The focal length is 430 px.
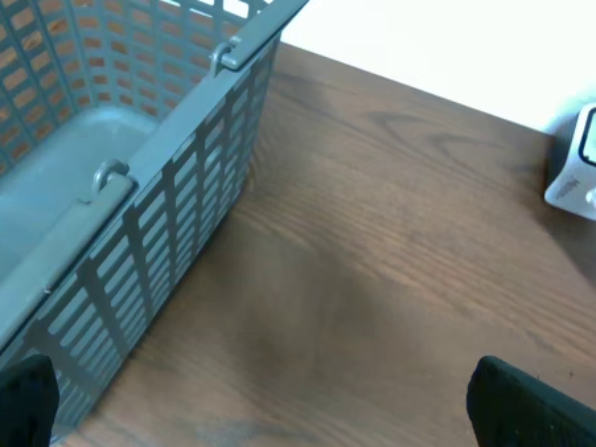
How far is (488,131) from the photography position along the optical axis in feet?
2.148

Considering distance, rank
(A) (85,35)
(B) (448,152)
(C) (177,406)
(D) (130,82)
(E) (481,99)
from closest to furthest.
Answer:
(C) (177,406) < (A) (85,35) < (D) (130,82) < (B) (448,152) < (E) (481,99)

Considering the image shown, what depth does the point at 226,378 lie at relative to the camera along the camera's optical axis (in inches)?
15.94

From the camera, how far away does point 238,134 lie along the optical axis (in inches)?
12.97

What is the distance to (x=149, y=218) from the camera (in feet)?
0.780

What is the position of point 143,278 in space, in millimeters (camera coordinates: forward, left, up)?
(287, 107, -38)

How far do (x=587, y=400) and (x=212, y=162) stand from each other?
44.1 cm

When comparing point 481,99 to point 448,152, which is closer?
point 448,152

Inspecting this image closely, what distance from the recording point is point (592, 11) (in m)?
0.541

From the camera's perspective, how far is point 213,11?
37.3cm

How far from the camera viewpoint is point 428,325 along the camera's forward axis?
1.538 ft

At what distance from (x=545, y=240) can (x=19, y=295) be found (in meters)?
0.580

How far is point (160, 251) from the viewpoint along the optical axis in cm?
29.2

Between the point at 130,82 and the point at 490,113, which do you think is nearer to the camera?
the point at 130,82

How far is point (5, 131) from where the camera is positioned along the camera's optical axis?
42.1 cm

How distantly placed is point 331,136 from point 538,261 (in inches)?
11.86

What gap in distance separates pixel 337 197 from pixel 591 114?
340mm

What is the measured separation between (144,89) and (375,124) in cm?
32.4

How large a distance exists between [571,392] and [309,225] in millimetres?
318

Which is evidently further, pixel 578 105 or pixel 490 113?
pixel 490 113

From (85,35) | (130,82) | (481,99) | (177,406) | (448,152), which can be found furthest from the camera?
(481,99)

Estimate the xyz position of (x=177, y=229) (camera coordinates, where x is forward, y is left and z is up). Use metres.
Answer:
(0.303, 0.087, -0.004)

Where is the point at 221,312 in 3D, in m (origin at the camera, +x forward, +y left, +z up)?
(0.439, 0.080, -0.092)
